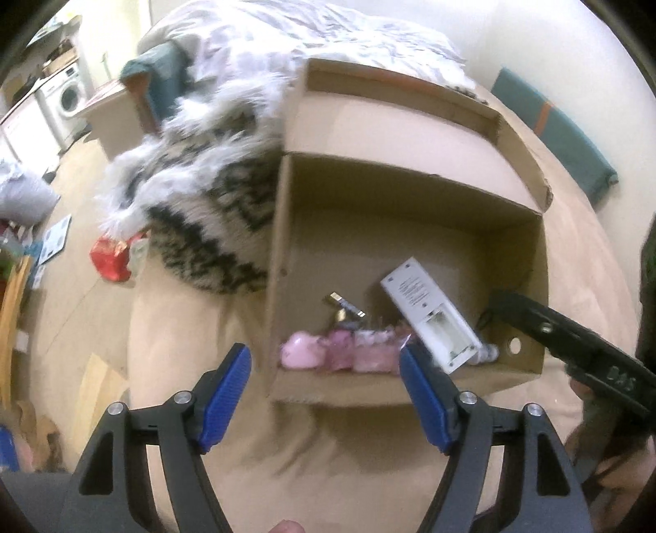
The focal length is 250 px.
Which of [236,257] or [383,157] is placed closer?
[383,157]

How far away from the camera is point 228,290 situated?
276 mm

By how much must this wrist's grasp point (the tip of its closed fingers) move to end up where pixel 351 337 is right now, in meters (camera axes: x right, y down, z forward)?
(0.026, 0.023, 0.114)

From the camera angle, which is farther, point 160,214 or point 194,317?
point 194,317

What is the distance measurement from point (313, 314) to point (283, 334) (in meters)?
0.039

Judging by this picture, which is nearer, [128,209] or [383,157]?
[383,157]

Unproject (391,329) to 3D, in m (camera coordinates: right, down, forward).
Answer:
(0.070, 0.054, 0.258)

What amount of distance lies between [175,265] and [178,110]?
222 mm

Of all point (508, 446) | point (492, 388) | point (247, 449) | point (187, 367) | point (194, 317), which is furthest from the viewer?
point (194, 317)

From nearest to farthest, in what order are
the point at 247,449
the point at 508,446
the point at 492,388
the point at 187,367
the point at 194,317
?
1. the point at 508,446
2. the point at 492,388
3. the point at 247,449
4. the point at 187,367
5. the point at 194,317

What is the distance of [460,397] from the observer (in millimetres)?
64

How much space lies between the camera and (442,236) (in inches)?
11.53

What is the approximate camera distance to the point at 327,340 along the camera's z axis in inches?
9.72

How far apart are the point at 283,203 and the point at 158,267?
0.722ft

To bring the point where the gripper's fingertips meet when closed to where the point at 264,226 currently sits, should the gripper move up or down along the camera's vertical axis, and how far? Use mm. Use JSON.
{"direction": "up", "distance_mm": 86}

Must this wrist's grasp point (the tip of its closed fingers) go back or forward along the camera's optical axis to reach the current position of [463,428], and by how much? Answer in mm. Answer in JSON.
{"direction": "back", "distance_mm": 77}

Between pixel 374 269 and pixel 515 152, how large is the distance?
264 mm

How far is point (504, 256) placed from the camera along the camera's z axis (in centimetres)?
27.0

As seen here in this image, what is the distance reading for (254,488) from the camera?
18.2 cm

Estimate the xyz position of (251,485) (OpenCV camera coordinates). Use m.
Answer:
(-0.074, 0.209, 0.184)

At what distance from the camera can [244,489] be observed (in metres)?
0.180

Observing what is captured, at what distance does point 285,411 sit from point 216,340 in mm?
105

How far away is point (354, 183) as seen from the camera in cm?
21.6

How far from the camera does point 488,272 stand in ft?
0.970

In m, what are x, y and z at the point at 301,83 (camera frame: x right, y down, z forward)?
(-0.026, -0.221, 0.222)

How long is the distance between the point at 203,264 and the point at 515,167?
1.353 feet

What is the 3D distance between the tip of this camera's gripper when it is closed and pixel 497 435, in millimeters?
95
